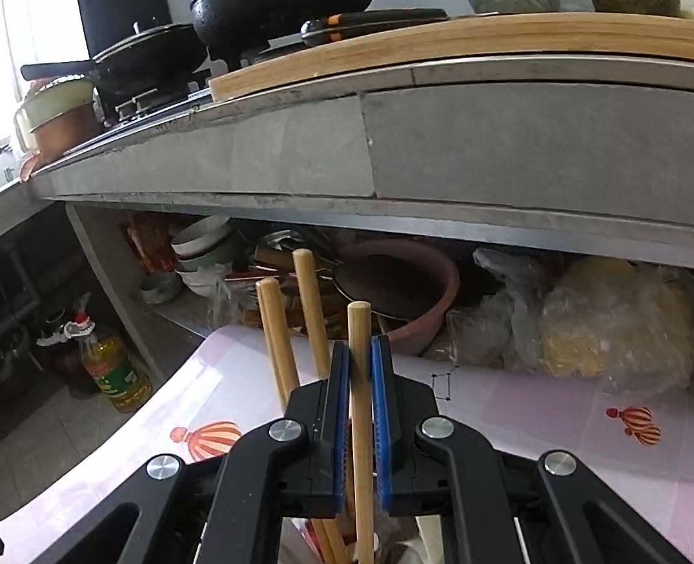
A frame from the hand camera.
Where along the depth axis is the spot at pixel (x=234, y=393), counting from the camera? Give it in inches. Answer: 16.6 in.
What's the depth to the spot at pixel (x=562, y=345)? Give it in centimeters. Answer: 35.3 cm.
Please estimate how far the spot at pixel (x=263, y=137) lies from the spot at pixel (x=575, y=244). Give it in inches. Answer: 7.7 in.
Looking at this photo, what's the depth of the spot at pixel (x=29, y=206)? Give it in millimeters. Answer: 868 mm.
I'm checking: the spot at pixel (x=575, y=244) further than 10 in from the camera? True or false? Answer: False.
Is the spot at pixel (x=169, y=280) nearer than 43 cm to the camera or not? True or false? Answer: False.
